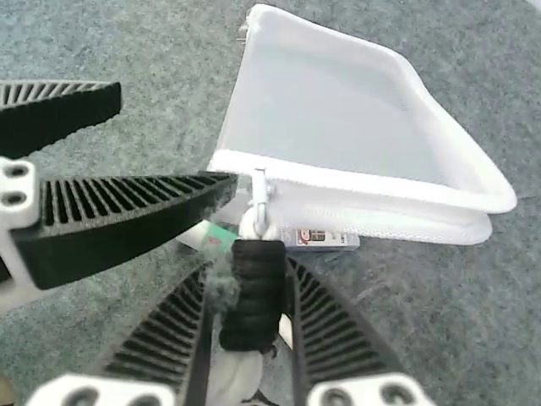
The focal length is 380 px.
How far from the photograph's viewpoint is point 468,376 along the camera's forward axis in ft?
0.788

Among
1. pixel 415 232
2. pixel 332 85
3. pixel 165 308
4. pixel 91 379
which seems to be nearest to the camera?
pixel 91 379

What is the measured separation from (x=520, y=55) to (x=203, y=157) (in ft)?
0.936

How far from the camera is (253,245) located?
0.123m

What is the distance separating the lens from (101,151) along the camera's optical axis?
273 mm

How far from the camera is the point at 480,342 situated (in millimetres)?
248

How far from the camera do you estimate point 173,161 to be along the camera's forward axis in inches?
10.76

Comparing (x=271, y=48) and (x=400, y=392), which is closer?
(x=400, y=392)

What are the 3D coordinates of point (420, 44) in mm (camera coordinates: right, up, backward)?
(120, 134, -322)

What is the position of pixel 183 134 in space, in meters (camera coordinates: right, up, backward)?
(-0.069, 0.050, -0.280)

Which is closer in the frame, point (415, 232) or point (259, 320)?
point (259, 320)

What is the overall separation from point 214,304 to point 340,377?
0.046m

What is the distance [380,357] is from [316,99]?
20.1 centimetres

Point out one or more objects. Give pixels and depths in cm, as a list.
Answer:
- metal slider (258, 204): 13.3 cm
- white translucent pouch (338, 119): 25.1 cm
- green-labelled glue stick (216, 239): 24.4 cm
- eraser (317, 239): 24.9 cm

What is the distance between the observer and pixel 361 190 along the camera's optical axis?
170mm

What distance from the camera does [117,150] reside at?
10.77 inches

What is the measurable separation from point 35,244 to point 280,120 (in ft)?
0.541

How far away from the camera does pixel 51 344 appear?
9.13 inches
